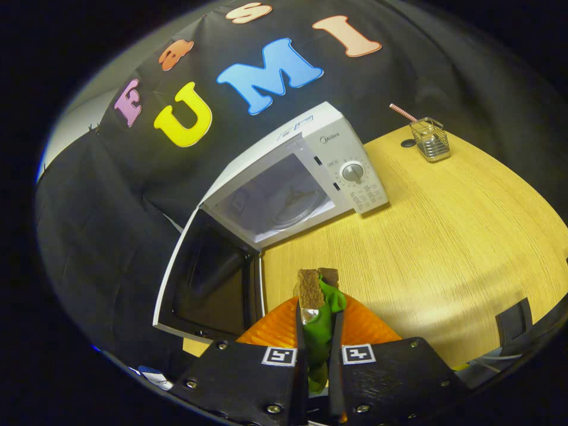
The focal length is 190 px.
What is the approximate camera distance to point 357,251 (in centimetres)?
36.2

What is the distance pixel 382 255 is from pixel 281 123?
2.149 ft

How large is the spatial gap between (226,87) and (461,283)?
3.193ft

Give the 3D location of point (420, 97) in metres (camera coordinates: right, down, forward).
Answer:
(0.470, -0.513, 0.455)

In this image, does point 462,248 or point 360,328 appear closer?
point 360,328

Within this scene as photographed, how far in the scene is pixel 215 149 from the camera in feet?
2.628

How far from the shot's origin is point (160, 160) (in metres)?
0.834

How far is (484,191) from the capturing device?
22.5 centimetres

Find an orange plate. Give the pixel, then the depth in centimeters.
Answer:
[367, 328], 7.9 centimeters

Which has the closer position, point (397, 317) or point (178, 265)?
point (397, 317)

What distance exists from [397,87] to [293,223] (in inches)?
26.73

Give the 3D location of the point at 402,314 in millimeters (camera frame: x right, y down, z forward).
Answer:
(178, 186, 223)

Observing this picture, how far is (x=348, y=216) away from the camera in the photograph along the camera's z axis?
1.436ft

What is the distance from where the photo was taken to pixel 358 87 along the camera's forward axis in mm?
524

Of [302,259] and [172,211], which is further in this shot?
[172,211]

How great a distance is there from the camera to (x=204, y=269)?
343mm

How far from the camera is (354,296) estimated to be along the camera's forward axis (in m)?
0.302

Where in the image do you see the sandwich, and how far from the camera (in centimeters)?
(319, 296), 11.3 centimeters

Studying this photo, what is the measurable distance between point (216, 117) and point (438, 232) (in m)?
0.878
